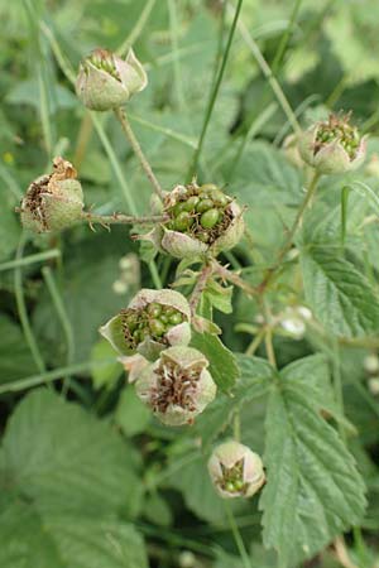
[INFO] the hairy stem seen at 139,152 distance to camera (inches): 7
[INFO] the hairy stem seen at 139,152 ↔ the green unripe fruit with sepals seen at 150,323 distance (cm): 3
